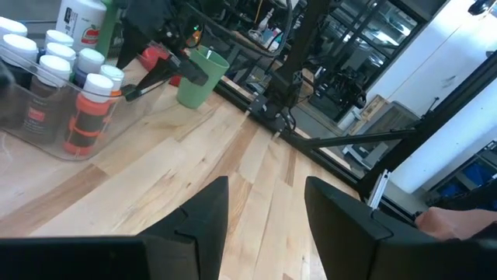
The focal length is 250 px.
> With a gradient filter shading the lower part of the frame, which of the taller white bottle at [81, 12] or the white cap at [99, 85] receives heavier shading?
the white cap
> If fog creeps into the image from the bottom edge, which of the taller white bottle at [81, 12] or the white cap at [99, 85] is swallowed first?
the white cap
